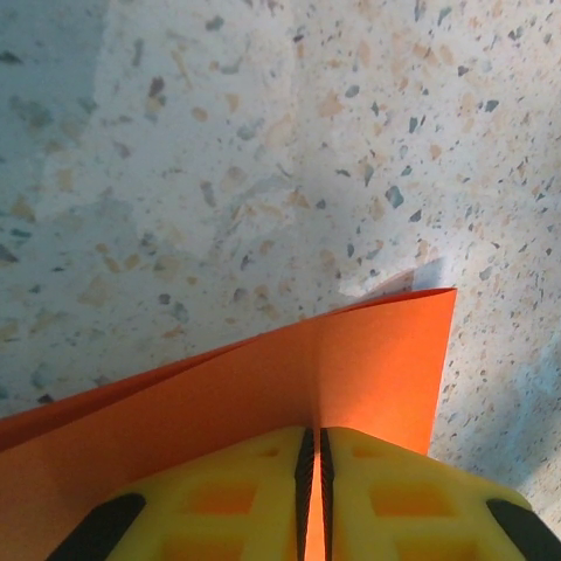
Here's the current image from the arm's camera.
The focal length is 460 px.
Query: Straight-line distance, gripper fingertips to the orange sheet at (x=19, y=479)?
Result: roughly 0.053 m
